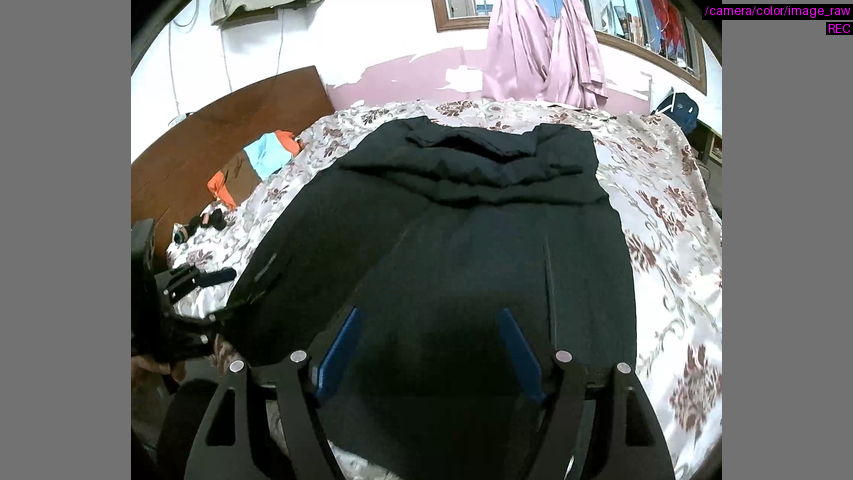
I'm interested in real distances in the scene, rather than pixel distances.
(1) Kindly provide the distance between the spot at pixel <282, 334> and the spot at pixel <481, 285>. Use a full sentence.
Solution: Going straight from the spot at pixel <282, 334> to the spot at pixel <481, 285> covers 21.8 cm.
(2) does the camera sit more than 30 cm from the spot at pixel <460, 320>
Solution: no
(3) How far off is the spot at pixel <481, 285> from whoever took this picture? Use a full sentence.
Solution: The spot at pixel <481, 285> sits 21.2 cm from the camera.
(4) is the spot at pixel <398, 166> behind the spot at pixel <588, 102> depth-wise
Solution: no
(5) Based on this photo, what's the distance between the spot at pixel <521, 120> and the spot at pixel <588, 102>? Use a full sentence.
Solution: A string stretched from the spot at pixel <521, 120> to the spot at pixel <588, 102> would measure 52.5 cm.
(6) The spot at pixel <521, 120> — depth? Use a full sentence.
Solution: Seen from the camera, the spot at pixel <521, 120> lies at a depth of 76.8 cm.
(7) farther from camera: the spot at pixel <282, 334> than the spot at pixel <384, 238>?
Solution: no
